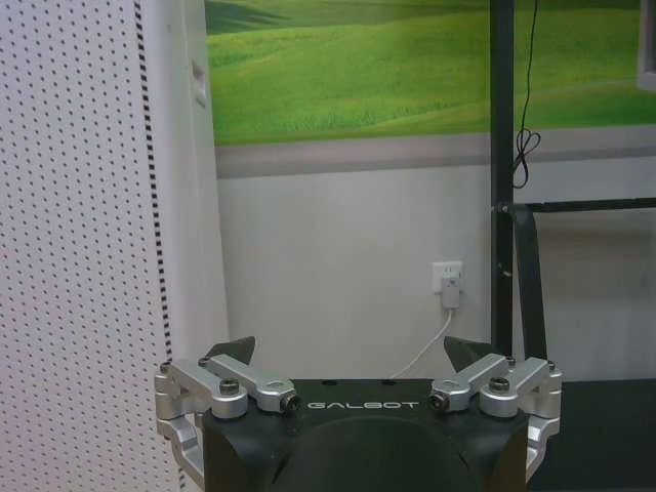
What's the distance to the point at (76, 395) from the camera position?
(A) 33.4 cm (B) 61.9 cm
B
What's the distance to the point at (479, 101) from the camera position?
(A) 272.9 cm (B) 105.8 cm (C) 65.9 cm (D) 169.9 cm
B
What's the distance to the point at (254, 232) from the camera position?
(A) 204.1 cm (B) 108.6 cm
B
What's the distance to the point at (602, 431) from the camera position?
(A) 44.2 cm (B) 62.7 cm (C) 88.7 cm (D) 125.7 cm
C
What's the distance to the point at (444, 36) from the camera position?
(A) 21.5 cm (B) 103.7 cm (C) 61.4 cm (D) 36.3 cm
B
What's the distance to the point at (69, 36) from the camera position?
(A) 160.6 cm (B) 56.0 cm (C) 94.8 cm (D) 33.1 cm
B
